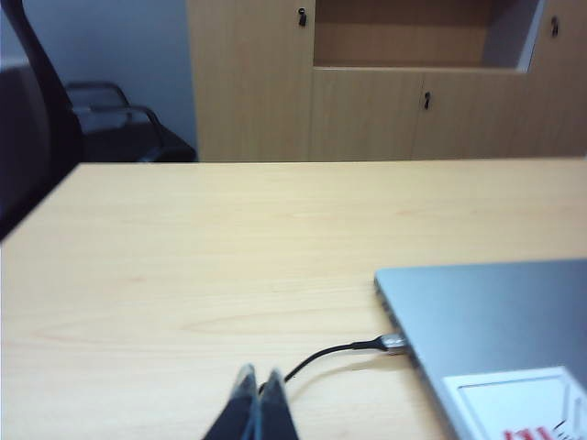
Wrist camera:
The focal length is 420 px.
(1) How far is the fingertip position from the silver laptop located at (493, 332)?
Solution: 28.3 centimeters away.
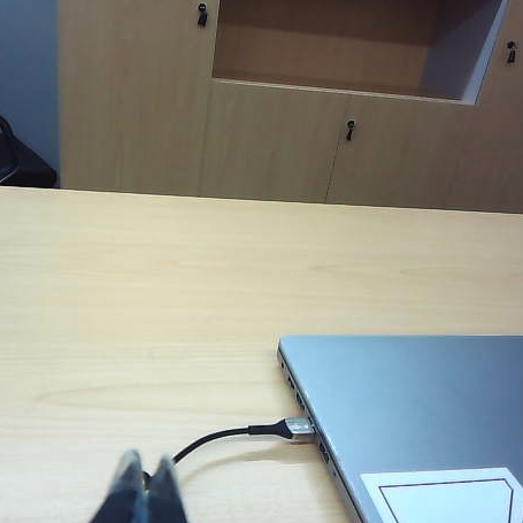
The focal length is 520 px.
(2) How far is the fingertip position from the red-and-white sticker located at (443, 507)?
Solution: 23.7 centimeters away.
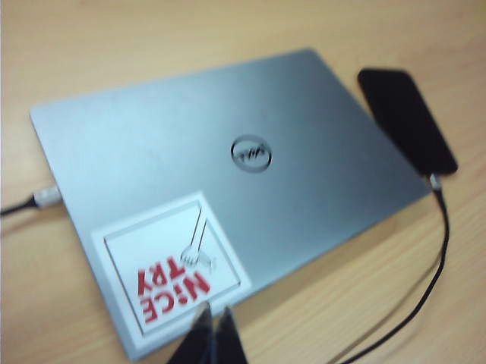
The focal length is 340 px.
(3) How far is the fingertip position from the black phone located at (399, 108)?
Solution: 41.3 centimeters away.
